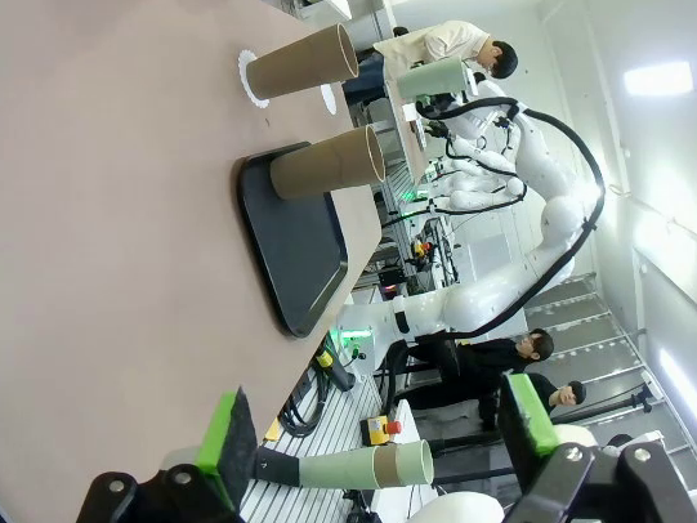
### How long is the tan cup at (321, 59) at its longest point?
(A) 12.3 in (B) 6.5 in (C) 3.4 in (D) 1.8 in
B

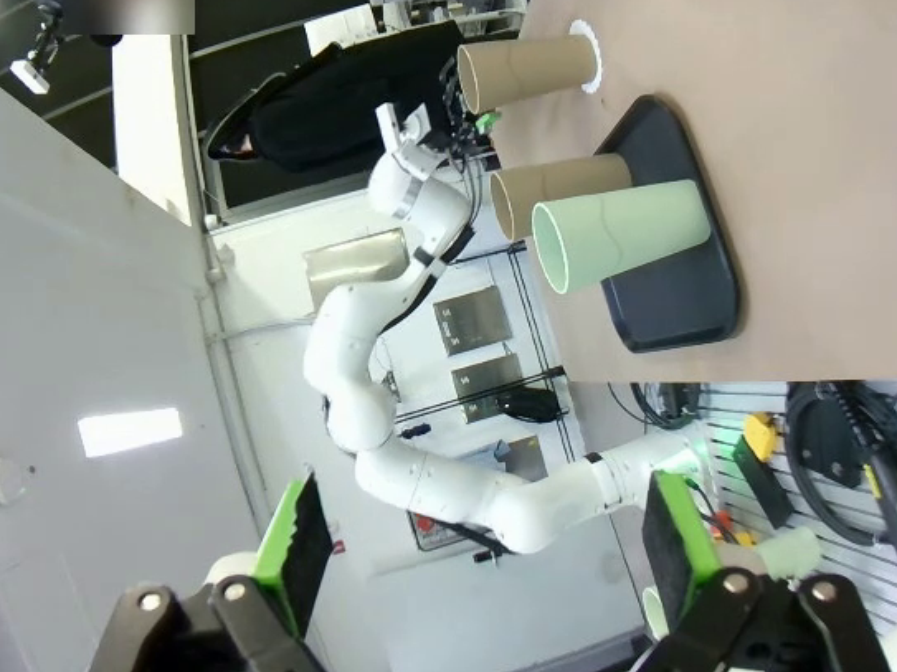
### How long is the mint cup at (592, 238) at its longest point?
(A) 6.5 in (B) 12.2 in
A

